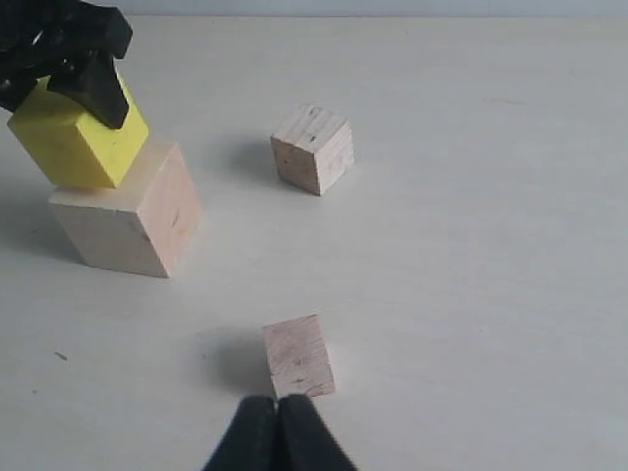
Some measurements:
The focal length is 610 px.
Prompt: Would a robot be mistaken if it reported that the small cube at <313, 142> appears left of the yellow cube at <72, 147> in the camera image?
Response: yes

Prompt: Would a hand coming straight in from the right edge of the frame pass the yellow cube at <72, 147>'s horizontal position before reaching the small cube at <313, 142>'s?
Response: no

